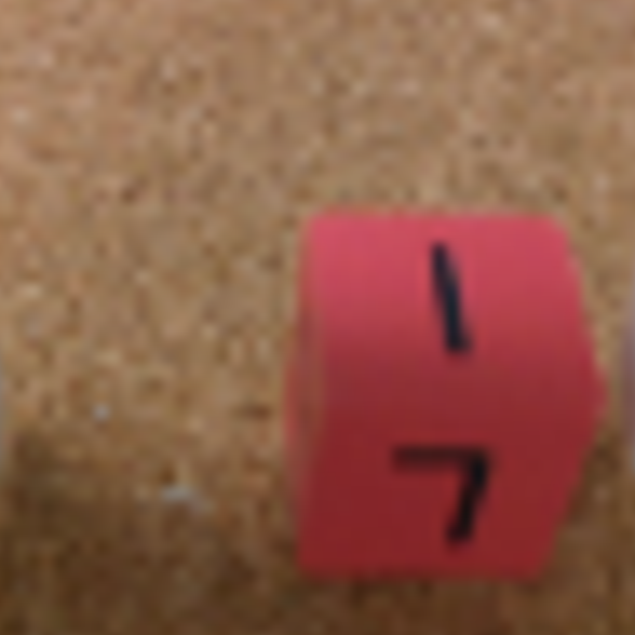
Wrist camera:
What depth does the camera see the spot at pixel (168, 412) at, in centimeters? Somewhere near 20.6 cm.
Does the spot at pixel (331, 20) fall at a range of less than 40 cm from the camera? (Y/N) Y
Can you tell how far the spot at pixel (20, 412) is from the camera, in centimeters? 20.4 cm or so.
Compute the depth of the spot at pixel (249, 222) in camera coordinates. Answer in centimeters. The spot at pixel (249, 222) sits about 23.6 cm away.
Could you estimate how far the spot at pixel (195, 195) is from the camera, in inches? I'd estimate 9.4 in.
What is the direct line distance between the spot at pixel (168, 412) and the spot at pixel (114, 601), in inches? Roughly 1.3 in in a straight line.
